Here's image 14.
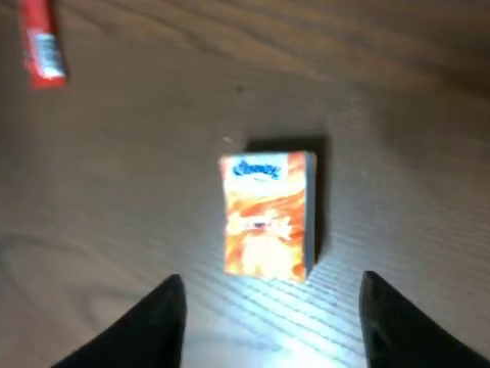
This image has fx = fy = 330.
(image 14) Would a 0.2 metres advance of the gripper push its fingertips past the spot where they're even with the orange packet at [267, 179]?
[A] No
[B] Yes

B

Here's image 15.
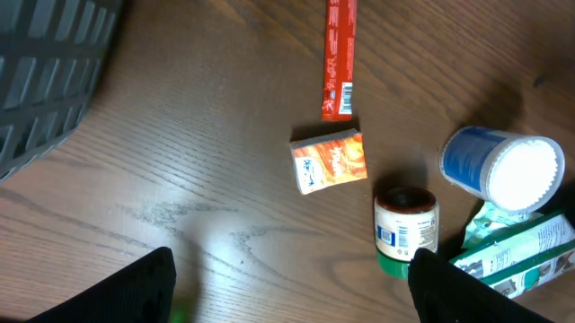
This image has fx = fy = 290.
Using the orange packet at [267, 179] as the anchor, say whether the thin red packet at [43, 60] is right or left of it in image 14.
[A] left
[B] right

A

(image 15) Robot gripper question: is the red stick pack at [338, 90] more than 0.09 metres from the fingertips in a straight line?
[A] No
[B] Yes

B

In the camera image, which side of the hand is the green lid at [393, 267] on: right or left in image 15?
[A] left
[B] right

B

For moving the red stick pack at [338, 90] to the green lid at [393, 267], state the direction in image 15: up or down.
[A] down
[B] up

A

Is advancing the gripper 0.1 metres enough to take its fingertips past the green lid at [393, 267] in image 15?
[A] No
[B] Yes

A

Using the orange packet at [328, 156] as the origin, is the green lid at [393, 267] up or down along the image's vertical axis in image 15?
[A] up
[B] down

B

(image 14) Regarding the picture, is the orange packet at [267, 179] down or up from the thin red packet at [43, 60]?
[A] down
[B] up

A

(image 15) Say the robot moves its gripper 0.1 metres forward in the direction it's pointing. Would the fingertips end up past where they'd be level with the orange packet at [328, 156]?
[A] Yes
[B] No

B

